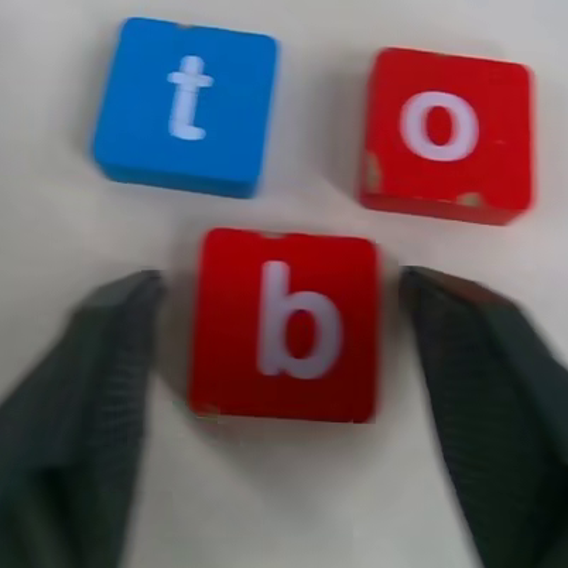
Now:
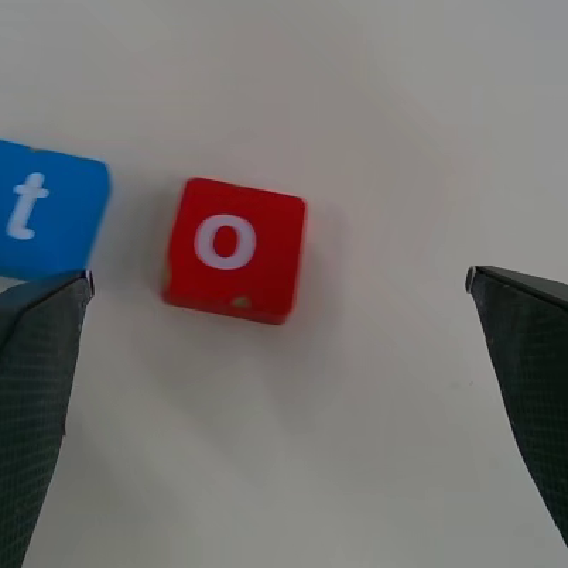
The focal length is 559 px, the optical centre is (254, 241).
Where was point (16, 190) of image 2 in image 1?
moved
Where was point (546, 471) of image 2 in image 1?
on the gripper
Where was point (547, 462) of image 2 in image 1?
on the gripper
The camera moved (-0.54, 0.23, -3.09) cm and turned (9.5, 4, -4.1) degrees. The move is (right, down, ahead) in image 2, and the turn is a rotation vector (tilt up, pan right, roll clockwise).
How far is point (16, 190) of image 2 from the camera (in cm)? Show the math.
In image 1: it moved, so can't triangulate
Estimated depth ~ 13.7 cm
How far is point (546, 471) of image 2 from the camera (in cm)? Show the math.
In image 1: it moves with the camera, so can't triangulate
Estimated depth ~ 7.7 cm
